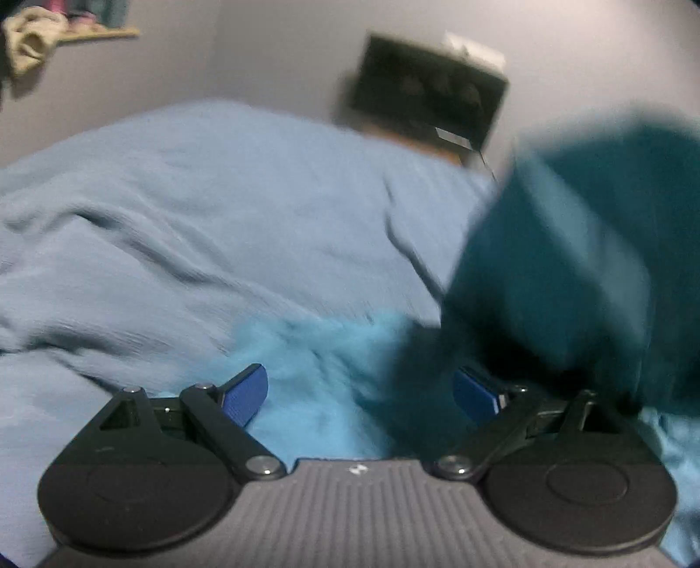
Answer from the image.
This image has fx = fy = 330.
**How much more distant than the pale blue blanket at (197, 227) is the spot at pixel (162, 68), in cm?**
98.3 centimeters.

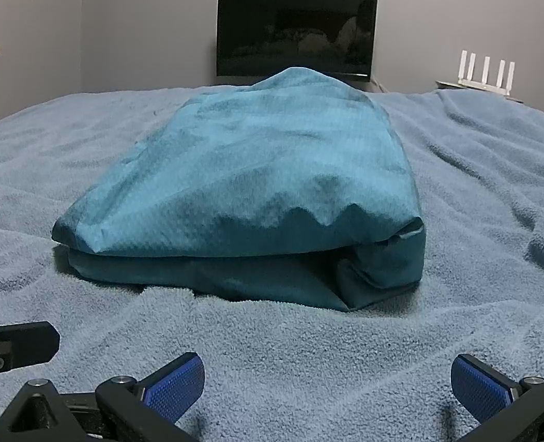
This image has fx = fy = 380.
**How much more distant than the spot at pixel (363, 338) is the dark monitor at (297, 31), in cm?**
151.1 centimeters.

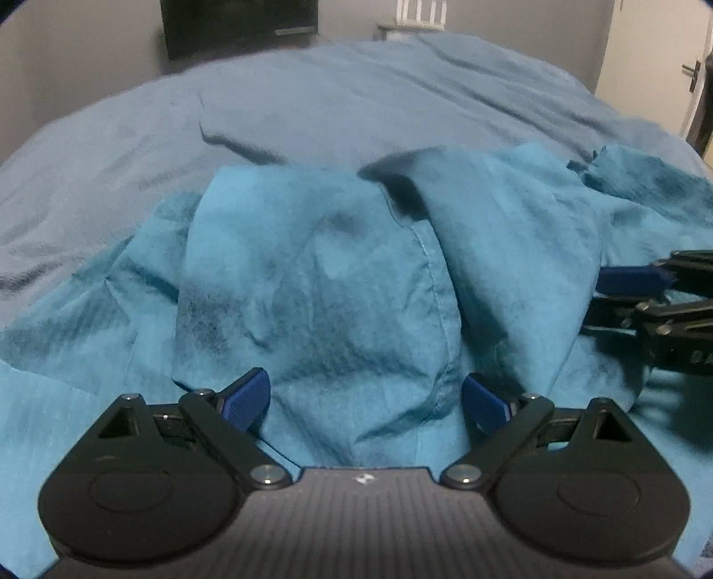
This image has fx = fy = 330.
**How much more distant than the spot at pixel (167, 151) is the spot at pixel (230, 99), in cm?**
10.0 centimeters.

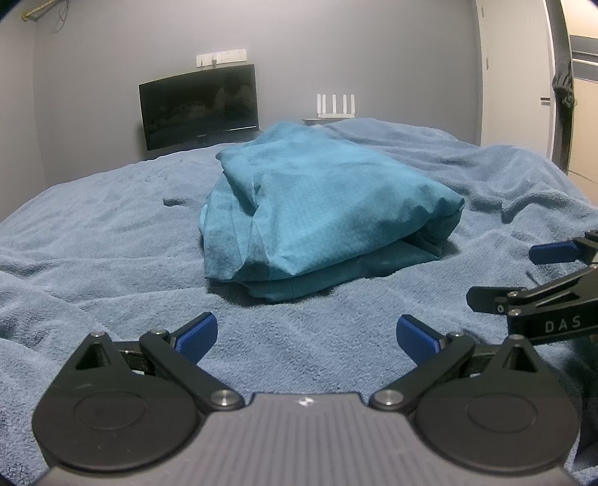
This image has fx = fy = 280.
**How much more distant than the teal garment at (318, 209) is the light blue towel-covered bed at (93, 232), in cm?**
11.5 centimeters.

